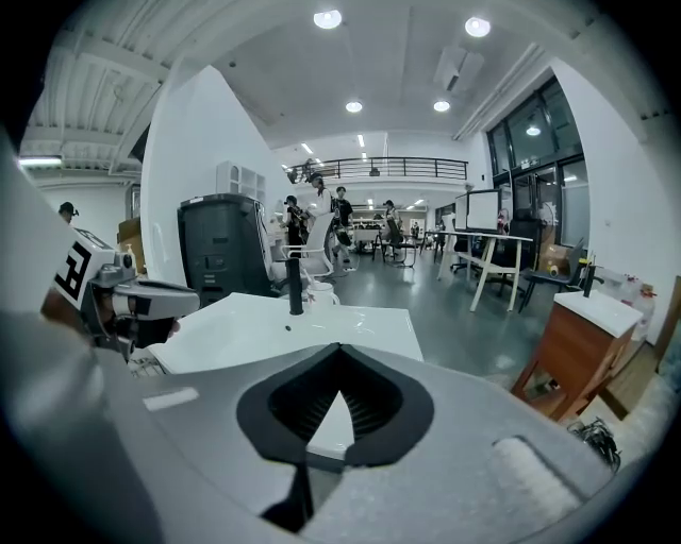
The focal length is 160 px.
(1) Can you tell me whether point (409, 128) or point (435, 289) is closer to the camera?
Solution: Point (435, 289)
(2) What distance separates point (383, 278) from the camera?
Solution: 2.34 m
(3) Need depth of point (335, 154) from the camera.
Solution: 5.74 m
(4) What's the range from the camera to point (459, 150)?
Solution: 4.27 m
